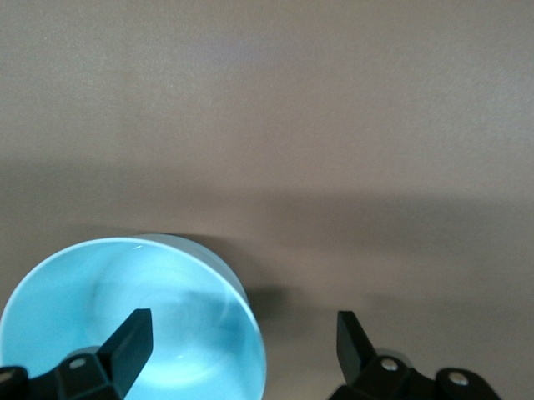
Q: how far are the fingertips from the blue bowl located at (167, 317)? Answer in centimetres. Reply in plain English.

The blue bowl located at (167, 317) is located 5.3cm from the end effector's fingertips.

